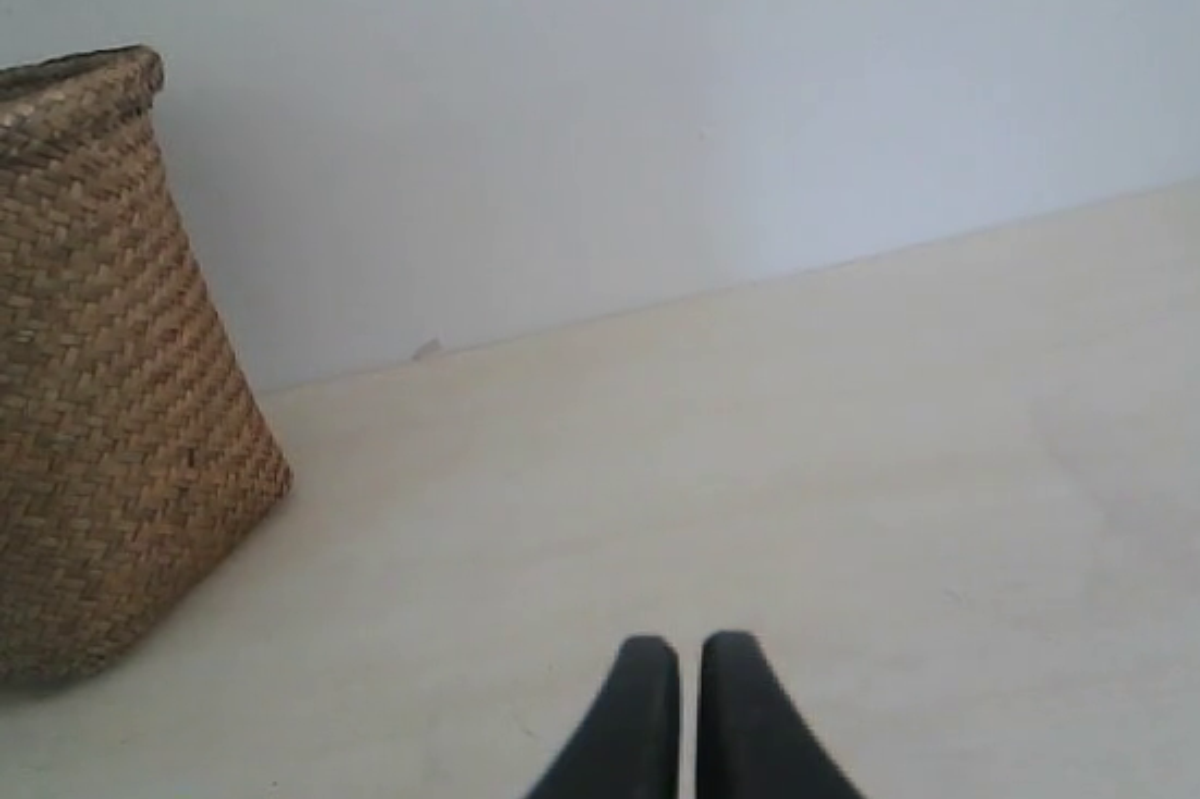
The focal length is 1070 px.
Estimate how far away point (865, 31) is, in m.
0.63
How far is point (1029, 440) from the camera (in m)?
0.48
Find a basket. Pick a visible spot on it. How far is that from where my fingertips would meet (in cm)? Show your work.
Where the fingertips would meet: pixel (686, 708), depth ≈ 12.0 cm
Basket: pixel (107, 360), depth ≈ 47.4 cm
Ahead = object depth - fingertip depth = 47.4 - 12.0 = 35.4 cm
Right of the fingertips ≈ -25.5 cm
Down from the fingertips ≈ -5.9 cm
Straight-line distance = sqrt(ahead^2 + right^2 + down^2) = sqrt(35.4^2 + (-25.5)^2 + (-5.9)^2) = 44.0 cm
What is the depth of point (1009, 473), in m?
0.46
